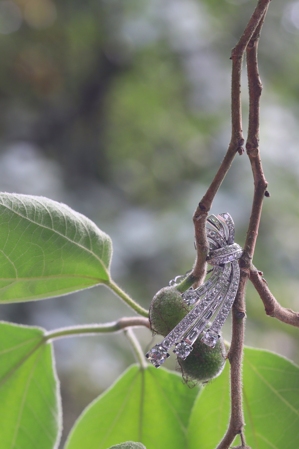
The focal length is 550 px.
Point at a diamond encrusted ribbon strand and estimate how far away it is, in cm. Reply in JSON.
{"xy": [207, 295], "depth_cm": 16.6}
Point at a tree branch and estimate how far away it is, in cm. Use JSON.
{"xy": [249, 236], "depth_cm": 16.8}
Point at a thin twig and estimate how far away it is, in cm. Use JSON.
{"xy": [97, 328], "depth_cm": 21.1}
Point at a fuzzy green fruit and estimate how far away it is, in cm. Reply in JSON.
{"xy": [166, 310], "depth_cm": 16.7}
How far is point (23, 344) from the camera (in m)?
0.229
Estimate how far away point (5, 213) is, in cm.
17.7
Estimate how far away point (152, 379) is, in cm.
23.4
